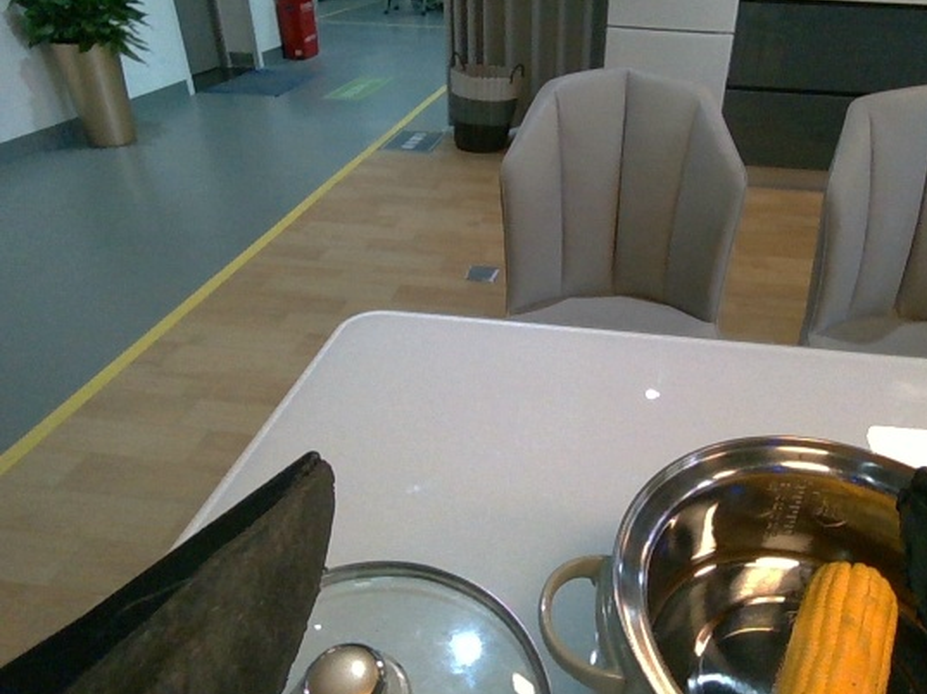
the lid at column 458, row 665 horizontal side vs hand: left
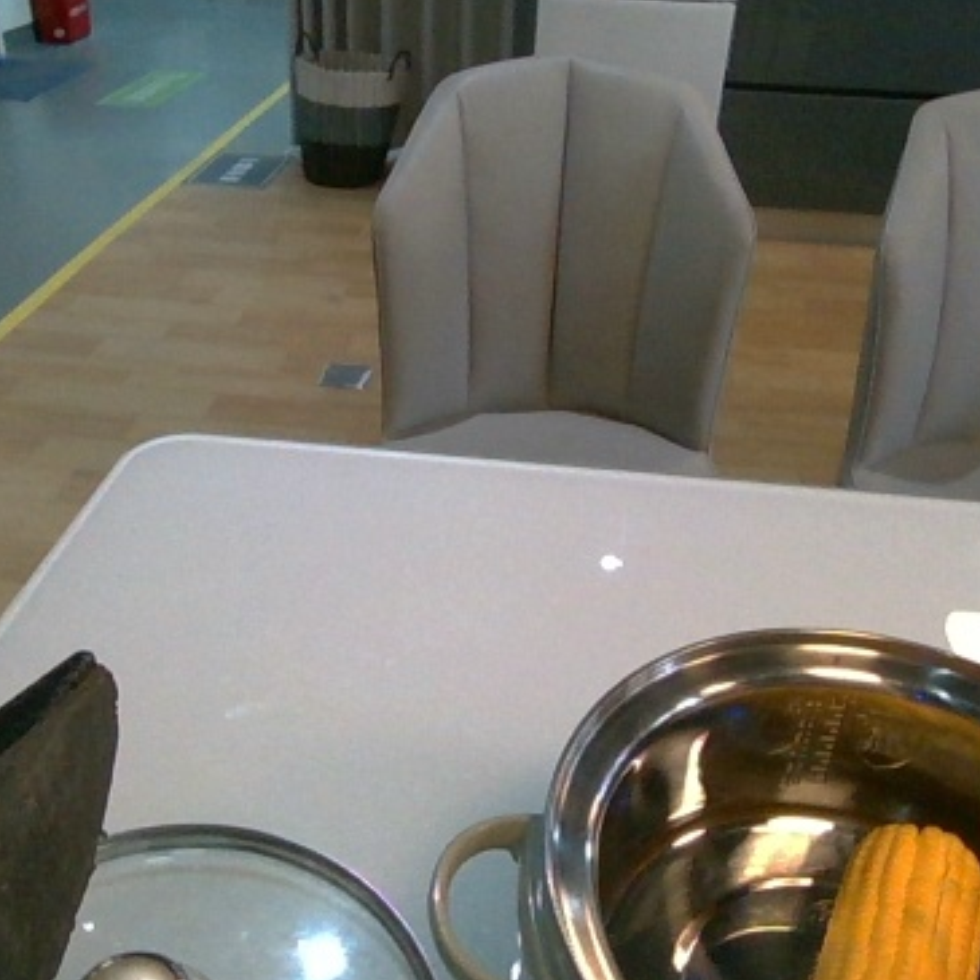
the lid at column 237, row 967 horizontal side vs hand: left
